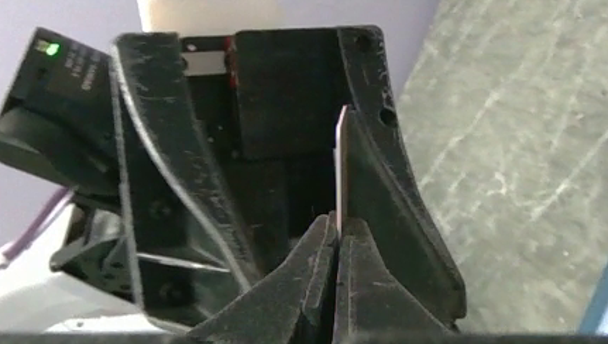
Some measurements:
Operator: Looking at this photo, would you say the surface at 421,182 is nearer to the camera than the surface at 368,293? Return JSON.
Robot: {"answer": false}
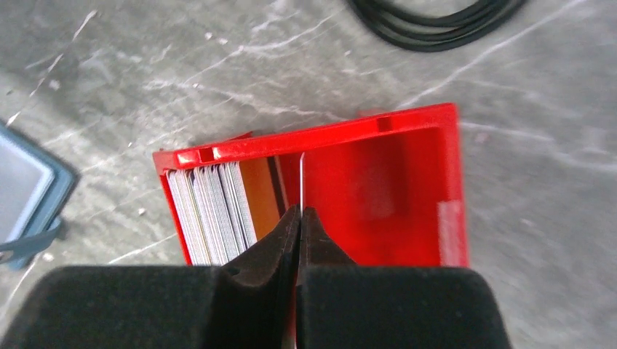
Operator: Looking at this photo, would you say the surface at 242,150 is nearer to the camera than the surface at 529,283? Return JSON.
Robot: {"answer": true}
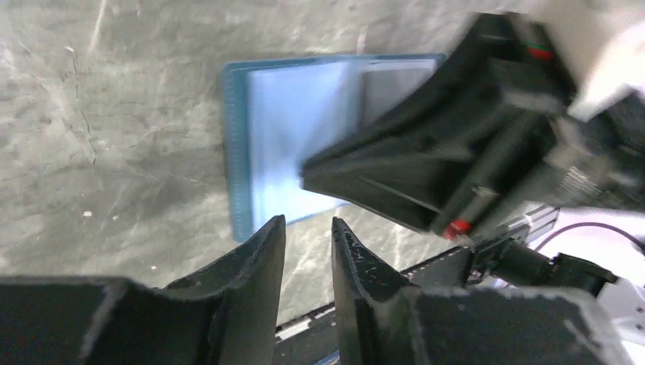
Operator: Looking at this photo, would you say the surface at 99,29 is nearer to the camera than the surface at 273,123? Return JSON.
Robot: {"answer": true}
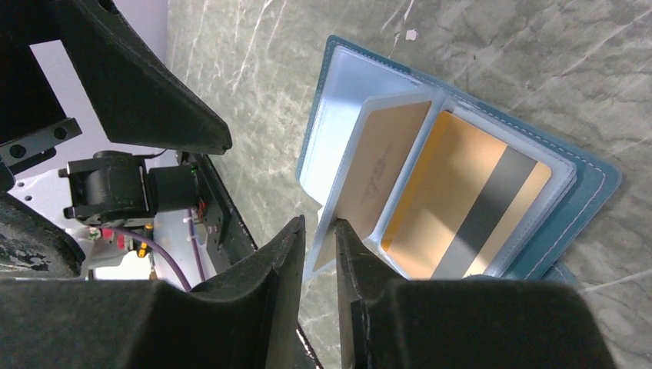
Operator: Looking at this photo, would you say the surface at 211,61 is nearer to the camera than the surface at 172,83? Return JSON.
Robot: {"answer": false}
